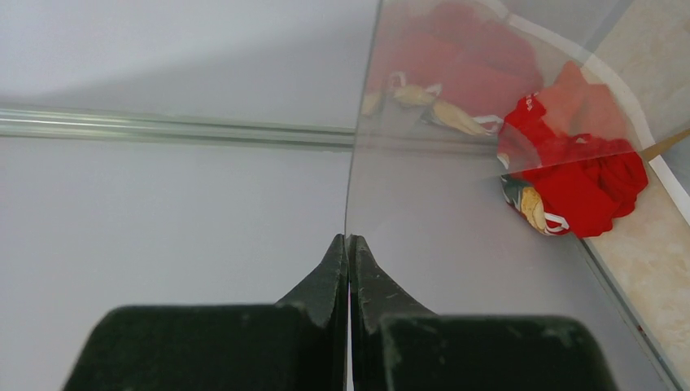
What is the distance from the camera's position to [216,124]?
22.03 inches

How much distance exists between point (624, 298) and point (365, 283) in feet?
1.783

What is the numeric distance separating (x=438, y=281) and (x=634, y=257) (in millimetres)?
256

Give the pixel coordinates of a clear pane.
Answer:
(443, 208)

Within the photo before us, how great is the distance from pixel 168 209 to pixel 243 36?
0.253 metres

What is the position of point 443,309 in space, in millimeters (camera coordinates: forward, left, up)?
(469, -124, -152)

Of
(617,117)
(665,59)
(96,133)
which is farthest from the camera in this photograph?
(96,133)

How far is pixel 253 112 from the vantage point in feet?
1.845

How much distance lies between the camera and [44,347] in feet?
1.130

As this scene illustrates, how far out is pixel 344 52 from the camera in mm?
506

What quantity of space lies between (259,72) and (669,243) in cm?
57.7

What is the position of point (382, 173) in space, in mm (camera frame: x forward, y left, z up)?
(594, -54, 36)

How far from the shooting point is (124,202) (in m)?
0.463

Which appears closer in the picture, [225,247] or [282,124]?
[225,247]

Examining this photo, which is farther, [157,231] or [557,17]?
[557,17]

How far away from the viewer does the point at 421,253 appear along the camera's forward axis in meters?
0.518

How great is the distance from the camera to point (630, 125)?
18.38 inches

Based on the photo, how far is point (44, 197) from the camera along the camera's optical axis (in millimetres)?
444
